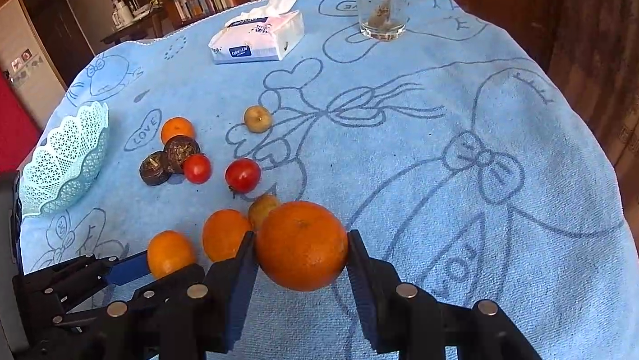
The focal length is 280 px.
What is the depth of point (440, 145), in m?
0.210
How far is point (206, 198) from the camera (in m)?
0.237
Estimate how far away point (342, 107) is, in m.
0.272
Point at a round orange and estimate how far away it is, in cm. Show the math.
Pixel: (300, 245)
Endpoints: (255, 246), (347, 246)
Span in pixels = 347 - 255 = 92 px
Real span ~ 3.7 cm
Depth = focal length * real span / span in pixels = 280 * 3.7 / 92 = 11.3 cm
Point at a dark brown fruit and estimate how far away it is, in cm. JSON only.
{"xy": [180, 147], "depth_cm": 24.8}
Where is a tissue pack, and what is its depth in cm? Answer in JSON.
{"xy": [268, 37], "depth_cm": 34.3}
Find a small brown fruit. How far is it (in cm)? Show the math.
Pixel: (258, 118)
Endpoints: (244, 119), (272, 119)
Span in pixels = 272 - 244 = 28 px
Real span ~ 2.8 cm
Depth = focal length * real span / span in pixels = 280 * 2.8 / 28 = 28.0 cm
